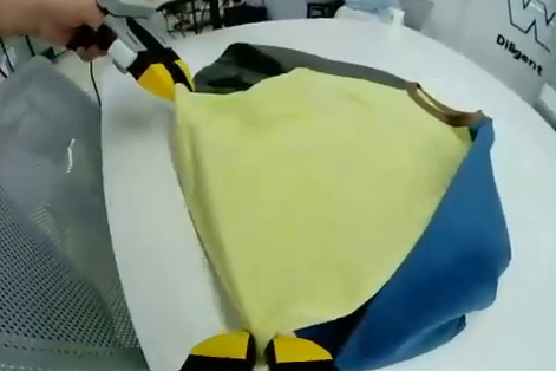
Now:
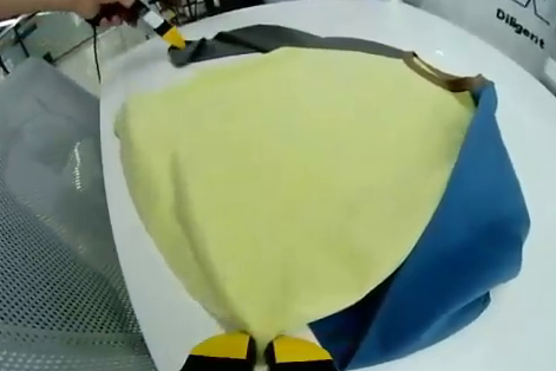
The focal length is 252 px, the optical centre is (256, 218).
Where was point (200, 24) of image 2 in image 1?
[205, 37]
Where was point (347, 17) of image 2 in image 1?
[353, 40]
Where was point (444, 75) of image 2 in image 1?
[446, 109]
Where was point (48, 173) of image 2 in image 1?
[48, 177]
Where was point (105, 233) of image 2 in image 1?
[102, 245]
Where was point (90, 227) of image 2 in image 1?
[87, 238]
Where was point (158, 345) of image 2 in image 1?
[153, 361]
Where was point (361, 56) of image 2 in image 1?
[365, 84]
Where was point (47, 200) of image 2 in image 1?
[45, 206]
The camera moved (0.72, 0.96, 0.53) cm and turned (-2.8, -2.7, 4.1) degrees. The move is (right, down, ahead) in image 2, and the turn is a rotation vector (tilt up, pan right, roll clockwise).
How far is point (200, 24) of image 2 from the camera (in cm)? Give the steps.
Same point in image 1: (205, 37)
Lens distortion: too large to triangulate
Depth ≈ 47.6 cm
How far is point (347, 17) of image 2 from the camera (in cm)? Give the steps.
Same point in image 1: (353, 40)
Lens distortion: too large to triangulate
Depth ≈ 41.5 cm
